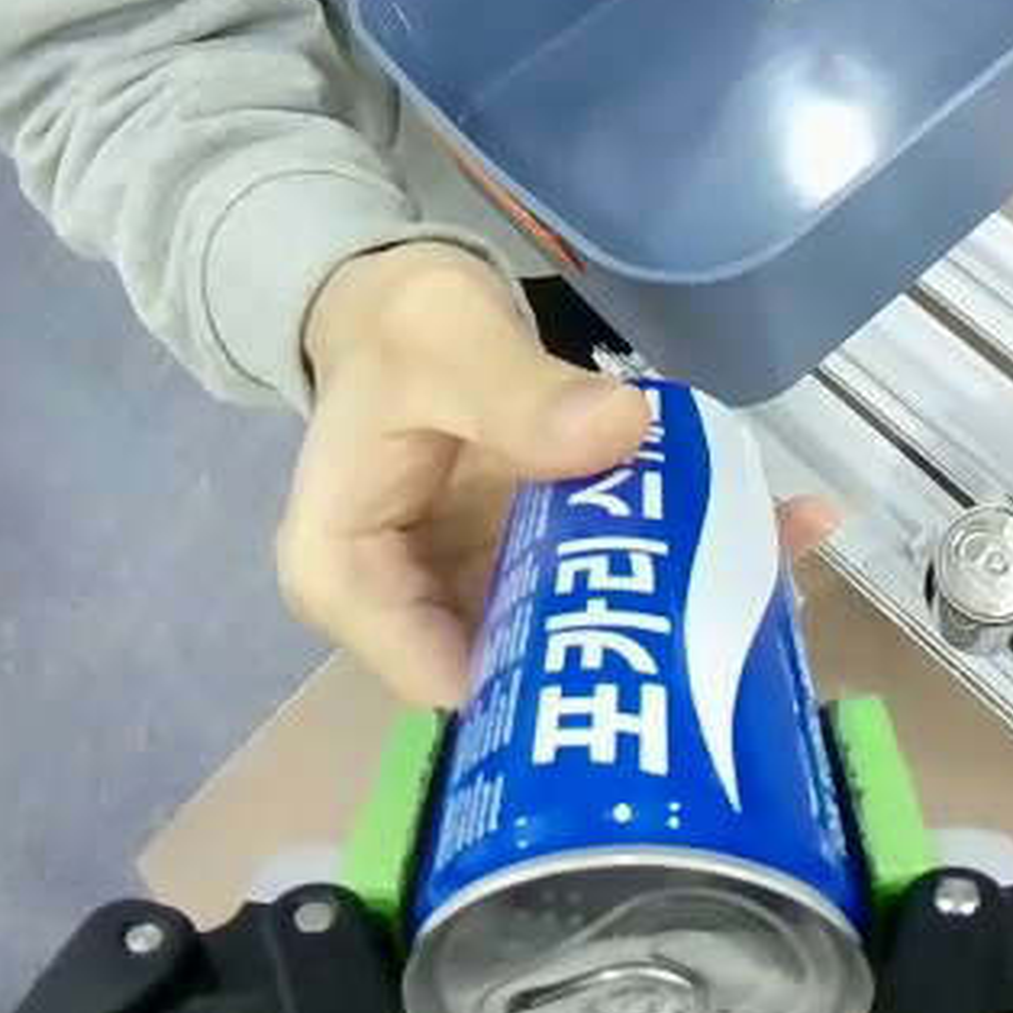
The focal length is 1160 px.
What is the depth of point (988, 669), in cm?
56.6
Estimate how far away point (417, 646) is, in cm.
22.6
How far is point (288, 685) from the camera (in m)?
1.600
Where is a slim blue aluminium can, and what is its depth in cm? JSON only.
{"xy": [643, 898], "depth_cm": 10.4}
